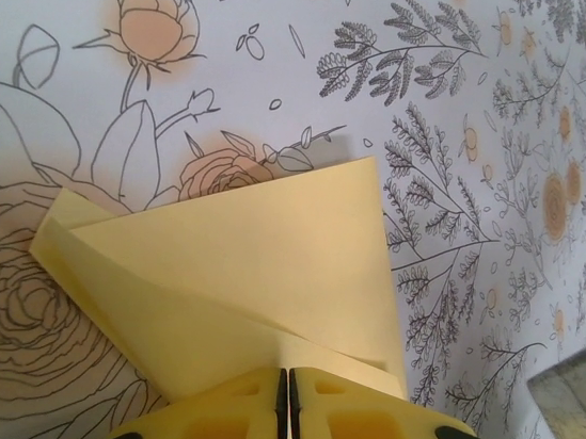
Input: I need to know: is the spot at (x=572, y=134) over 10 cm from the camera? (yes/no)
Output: yes
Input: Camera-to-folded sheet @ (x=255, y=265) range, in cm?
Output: approx. 9.2 cm
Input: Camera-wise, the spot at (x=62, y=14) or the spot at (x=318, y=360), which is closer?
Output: the spot at (x=62, y=14)
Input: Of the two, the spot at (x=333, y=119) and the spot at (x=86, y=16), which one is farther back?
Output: the spot at (x=333, y=119)
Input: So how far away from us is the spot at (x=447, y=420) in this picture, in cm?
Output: approx. 6.5 cm
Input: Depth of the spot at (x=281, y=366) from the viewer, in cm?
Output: approx. 9.6 cm
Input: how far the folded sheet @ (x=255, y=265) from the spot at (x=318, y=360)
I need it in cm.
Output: approx. 3.2 cm
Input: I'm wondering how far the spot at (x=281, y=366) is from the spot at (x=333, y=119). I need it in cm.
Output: approx. 6.6 cm
